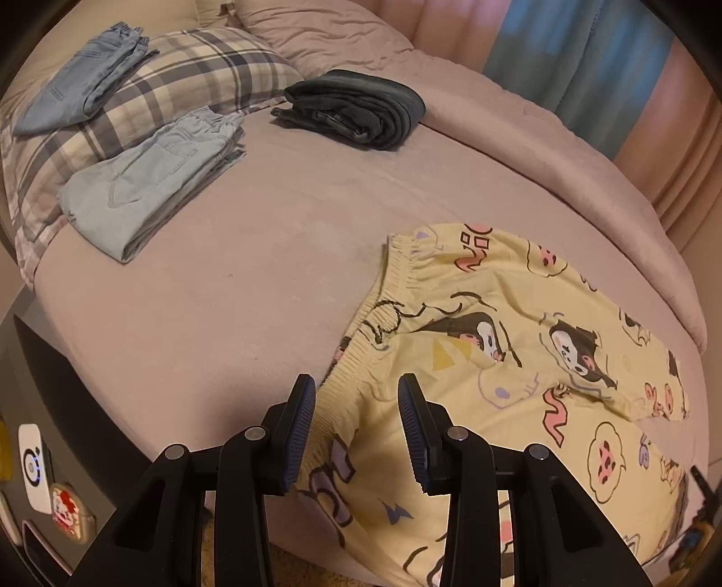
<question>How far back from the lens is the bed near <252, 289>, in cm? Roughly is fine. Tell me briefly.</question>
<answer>Looks like 21 centimeters.</answer>
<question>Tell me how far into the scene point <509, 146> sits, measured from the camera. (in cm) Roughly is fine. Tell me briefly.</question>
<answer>About 44 centimeters from the camera.</answer>
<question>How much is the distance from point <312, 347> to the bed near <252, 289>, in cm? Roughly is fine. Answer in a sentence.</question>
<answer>The distance is about 7 centimeters.</answer>
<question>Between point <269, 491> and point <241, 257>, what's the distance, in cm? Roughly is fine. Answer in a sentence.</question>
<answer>The distance is about 20 centimeters.</answer>
